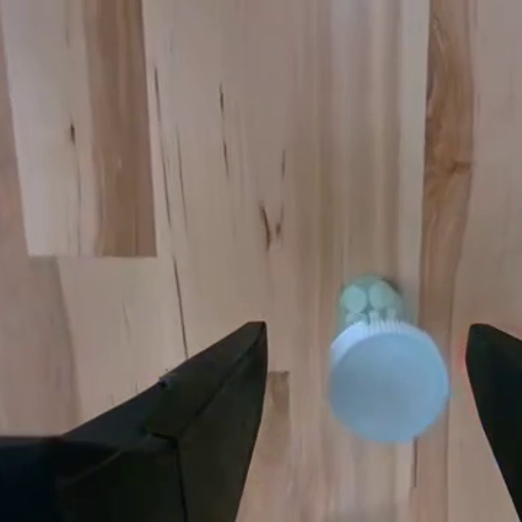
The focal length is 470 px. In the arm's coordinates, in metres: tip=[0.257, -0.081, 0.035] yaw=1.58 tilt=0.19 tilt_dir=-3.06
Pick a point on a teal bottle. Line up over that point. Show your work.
Teal bottle: at (387, 364)
Going straight down, the gripper lands at: (377, 346)
Gap right in the image: about 0.002 m
Gap up in the image: about -0.002 m
Image right, in the arm's axes = (cos(yaw), sin(yaw)) = (cos(1.58), sin(1.58)) = (-0.009, 1.000)
Image up, in the arm's axes = (-sin(yaw), cos(yaw)) = (-1.000, -0.009)
Move = gap right * image right + gap up * image up = 0.002 * (-0.009, 1.000) + (-0.002) * (-1.000, -0.009) = (0.002, 0.002) m
New position = tip + move = (0.257, -0.081) + (0.002, 0.002) = (0.259, -0.079) m
Length of the move = sqrt(0.002^2 + 0.002^2) = 0.003 m
Lined up to begin with (within 0.02 m)? 0.003 < 0.02, so yes
